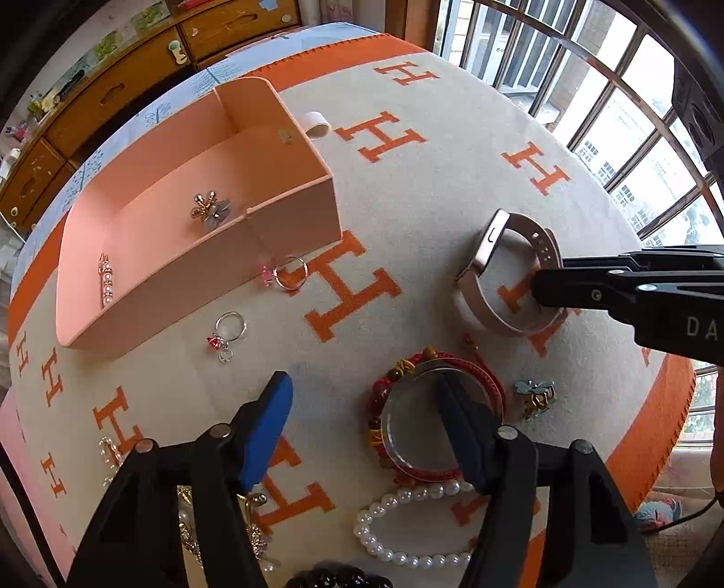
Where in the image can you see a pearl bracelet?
[407,533]

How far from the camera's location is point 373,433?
112mm

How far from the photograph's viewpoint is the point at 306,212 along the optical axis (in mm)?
109

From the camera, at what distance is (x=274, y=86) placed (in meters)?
0.187

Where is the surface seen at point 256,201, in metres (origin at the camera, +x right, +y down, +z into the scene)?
(-0.062, -0.062, 0.148)

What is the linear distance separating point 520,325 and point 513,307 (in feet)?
0.034

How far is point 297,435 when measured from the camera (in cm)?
11.8

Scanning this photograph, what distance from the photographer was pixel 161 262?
0.463 ft

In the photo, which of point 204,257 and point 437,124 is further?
point 437,124

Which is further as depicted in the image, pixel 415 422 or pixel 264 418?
pixel 415 422

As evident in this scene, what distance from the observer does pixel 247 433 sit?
0.246ft

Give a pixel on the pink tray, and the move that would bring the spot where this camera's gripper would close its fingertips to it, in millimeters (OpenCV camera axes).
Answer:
[289, 199], offset (-26, -75, -34)

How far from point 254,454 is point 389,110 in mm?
224

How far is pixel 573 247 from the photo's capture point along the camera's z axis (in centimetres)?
14.1

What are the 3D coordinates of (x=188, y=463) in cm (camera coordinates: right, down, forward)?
(-5.2, 4.8, 6.3)

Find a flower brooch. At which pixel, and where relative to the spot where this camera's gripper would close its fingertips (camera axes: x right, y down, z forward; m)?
(210,211), offset (-0.084, -0.089, 0.003)

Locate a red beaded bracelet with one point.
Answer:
(399, 376)

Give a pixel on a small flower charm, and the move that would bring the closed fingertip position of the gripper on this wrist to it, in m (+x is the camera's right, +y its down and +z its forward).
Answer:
[535,393], offset (0.083, 0.006, -0.023)

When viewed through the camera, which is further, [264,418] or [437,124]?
[437,124]

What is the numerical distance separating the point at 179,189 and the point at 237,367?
13.6 centimetres

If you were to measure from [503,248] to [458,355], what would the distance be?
67 millimetres

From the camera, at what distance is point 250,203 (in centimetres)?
14.8

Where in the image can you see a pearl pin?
[105, 280]
